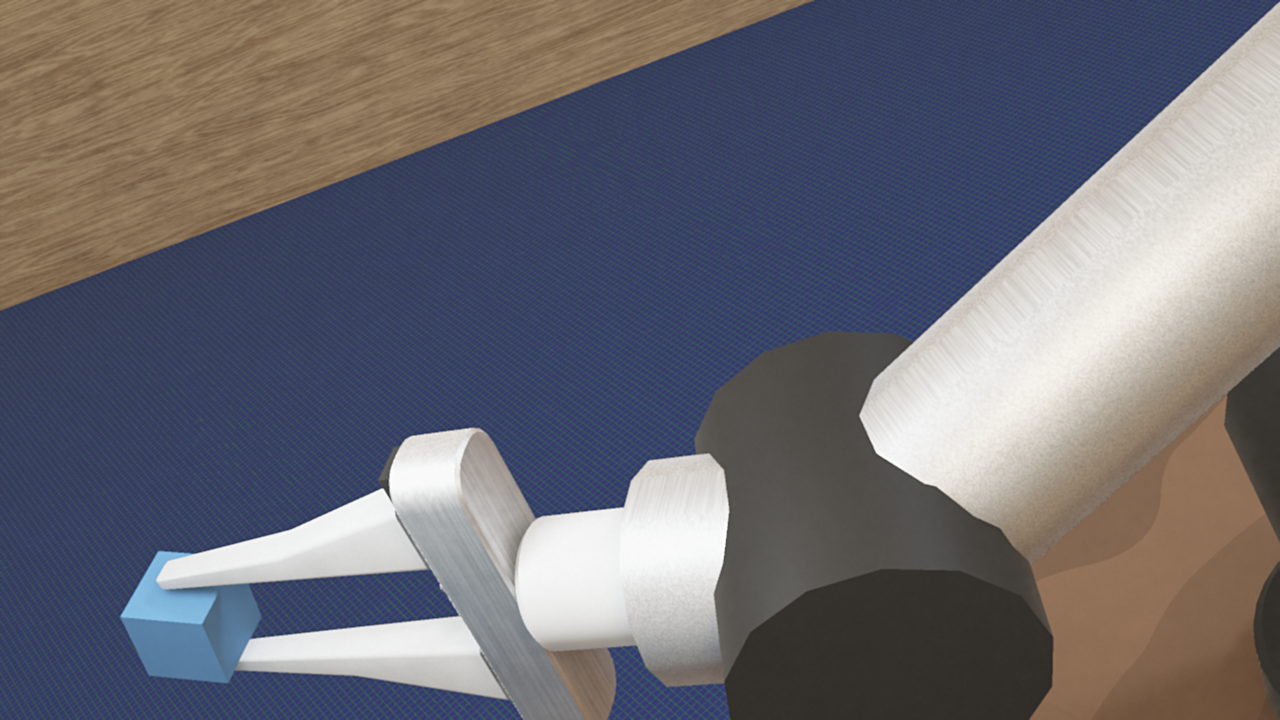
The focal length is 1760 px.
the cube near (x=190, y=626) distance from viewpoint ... 665 millimetres
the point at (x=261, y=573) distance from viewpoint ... 650 millimetres
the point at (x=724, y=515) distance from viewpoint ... 565 millimetres
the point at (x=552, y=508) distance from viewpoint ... 2113 millimetres
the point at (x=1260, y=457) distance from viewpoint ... 689 millimetres
